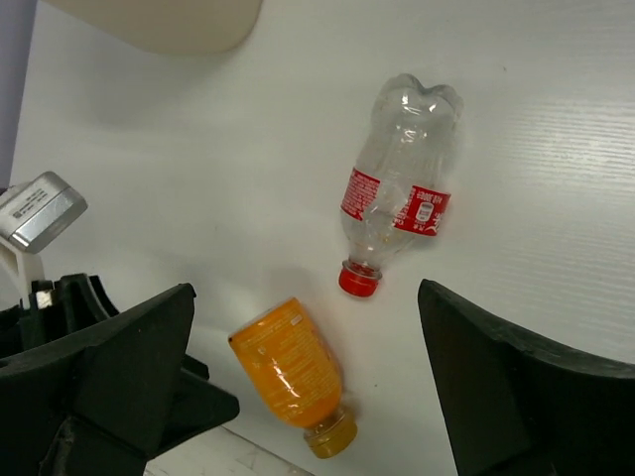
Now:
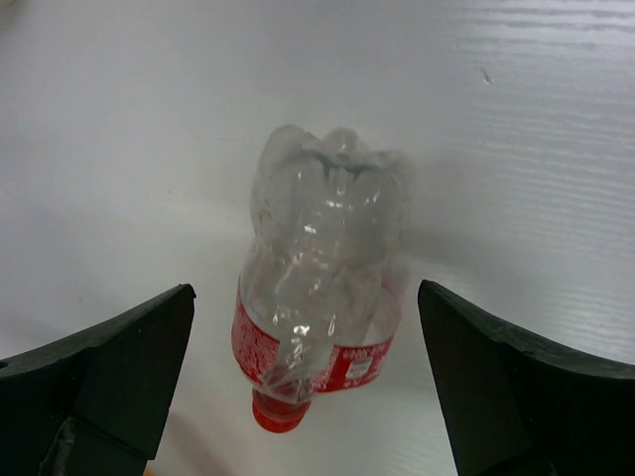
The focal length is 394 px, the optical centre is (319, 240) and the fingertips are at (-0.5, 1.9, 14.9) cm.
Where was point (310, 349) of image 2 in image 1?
[398, 187]
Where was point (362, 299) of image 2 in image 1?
[431, 158]
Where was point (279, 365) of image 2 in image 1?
[377, 201]
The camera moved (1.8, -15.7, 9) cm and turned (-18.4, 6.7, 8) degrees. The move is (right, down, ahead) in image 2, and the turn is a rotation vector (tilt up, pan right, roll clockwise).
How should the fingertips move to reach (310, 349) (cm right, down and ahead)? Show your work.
Match in image 1: (398, 187)
Lens distortion: small
Without the rotation = (398, 187) rotated by (18.4, -6.7, -8) degrees = (338, 41)
Parallax in y = 41 - 349 = -308 px
Pixels from centre = 41 - 240 = -199 px
Depth = (focal length * move down - pixels from centre * move ahead) / parallax = (394 * (-15.7) - (-199) * 9) / (-308) = (-6185.8 - (-1791)) / (-308) = -4394.8 / (-308) = 14.3 cm
Right of the camera = (x - centre x) * depth / focal length = (310 - 319) * 14.3 / 394 = -0.3 cm
Down from the camera = (y - centre y) * depth / focal length = (349 - 240) * 14.3 / 394 = 4.0 cm
From the fingertips = (right, down, depth) - fingertips = (-0.3, 4.0, 14.3) - (-0.5, 1.9, 14.9) = (0.2, 2.1, -0.6) cm
Between the fingers? yes
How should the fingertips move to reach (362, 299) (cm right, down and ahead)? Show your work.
Match in image 1: (431, 158)
Lens distortion: small
Without the rotation = (431, 158) rotated by (18.4, -6.7, -8) degrees = (371, 2)
Parallax in y = 2 - 299 = -297 px
Pixels from centre = 2 - 240 = -238 px
Depth = (focal length * move down - pixels from centre * move ahead) / parallax = (394 * (-15.7) - (-238) * 9) / (-297) = (-6185.8 - (-2142)) / (-297) = -4043.8 / (-297) = 13.6 cm
Right of the camera = (x - centre x) * depth / focal length = (362 - 319) * 13.6 / 394 = 1.5 cm
Down from the camera = (y - centre y) * depth / focal length = (299 - 240) * 13.6 / 394 = 2.0 cm
From the fingertips = (right, down, depth) - fingertips = (1.5, 2.0, 13.6) - (-0.5, 1.9, 14.9) = (2.0, 0.1, -1.3) cm
Between the fingers? maybe
